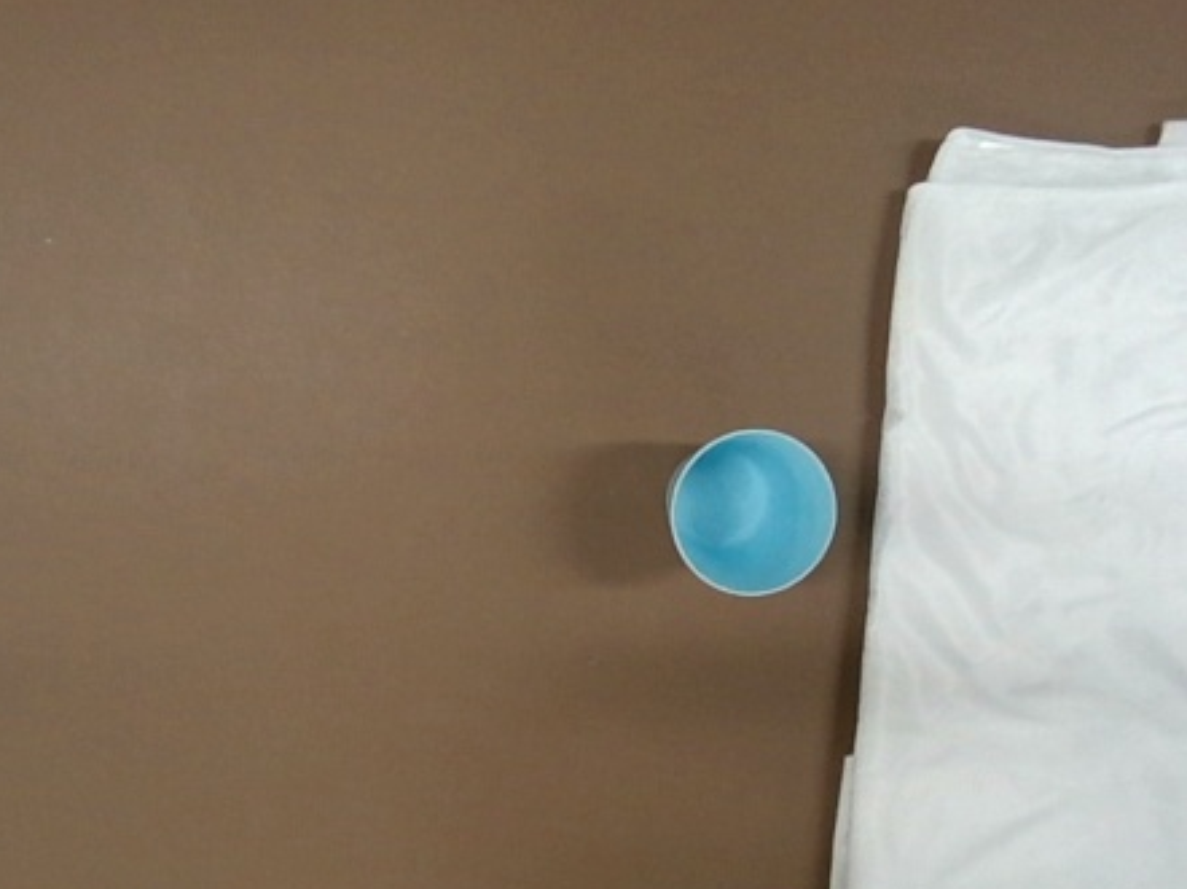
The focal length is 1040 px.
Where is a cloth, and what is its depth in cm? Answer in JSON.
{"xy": [1097, 887], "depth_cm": 58.0}
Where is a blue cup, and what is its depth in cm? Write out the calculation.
Location: (755, 498)
Opposite edges: (753, 431), (753, 594)
Size in the image = 594 − 431 = 163 px
True size ≈ 8.3 cm
Distance from the camera = focal length × true size ÷ size in the image = 1040 × 8.3 ÷ 163 = 53.0 cm
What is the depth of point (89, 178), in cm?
53.2
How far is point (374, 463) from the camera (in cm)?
55.6
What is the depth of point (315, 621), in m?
0.57
